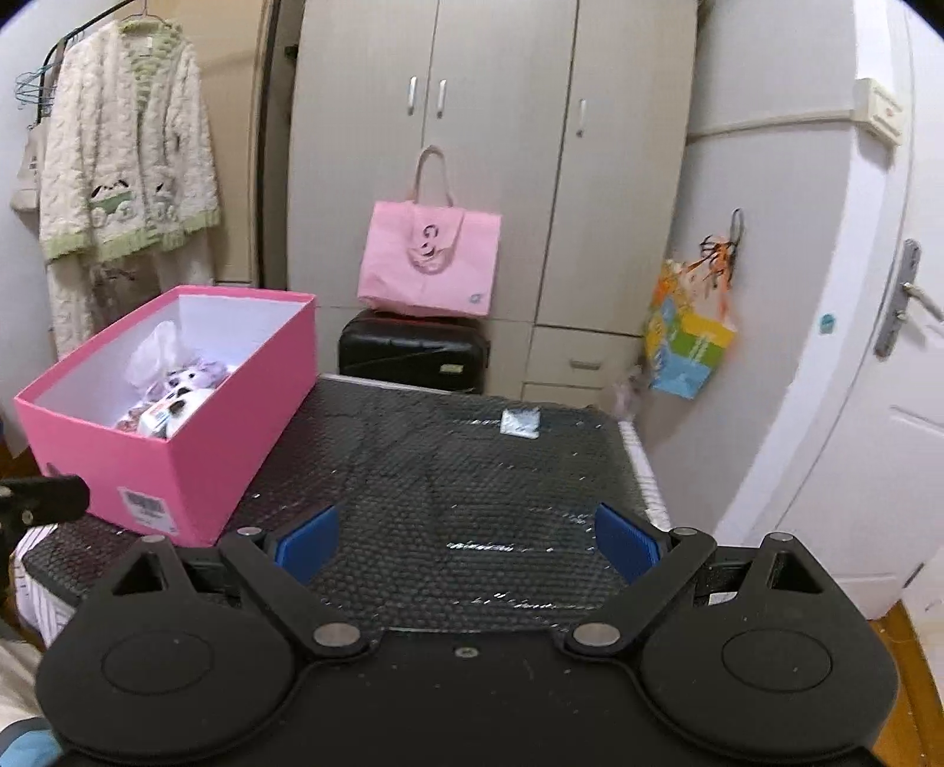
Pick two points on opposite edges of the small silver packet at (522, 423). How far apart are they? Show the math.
True span ≈ 4.6 cm
Endpoints: (500, 423), (540, 423)
Apparent span = 540 − 500 = 40 px
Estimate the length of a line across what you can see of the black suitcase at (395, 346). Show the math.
True span ≈ 35.7 cm
Endpoints: (338, 340), (488, 358)
Apparent span = √((488 − 338)² + (358 − 340)²) = 151 px
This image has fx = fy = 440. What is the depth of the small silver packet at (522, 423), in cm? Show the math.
Distance from the camera = focal length × true span ÷ apparent span = 440 × 4.6 ÷ 40 = 50.6 cm
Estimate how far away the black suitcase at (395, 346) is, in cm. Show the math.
Distance from the camera = focal length × true span ÷ apparent span = 440 × 35.7 ÷ 151 = 104.0 cm
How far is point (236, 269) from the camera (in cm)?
119.8
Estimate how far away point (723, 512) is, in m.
0.74
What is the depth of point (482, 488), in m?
0.39
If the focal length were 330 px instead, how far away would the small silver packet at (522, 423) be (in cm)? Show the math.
Distance from the camera = focal length × true span ÷ apparent span = 330 × 4.6 ÷ 40 = 37.9 cm
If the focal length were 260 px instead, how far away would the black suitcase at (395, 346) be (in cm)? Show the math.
Distance from the camera = focal length × true span ÷ apparent span = 260 × 35.7 ÷ 151 = 61.5 cm
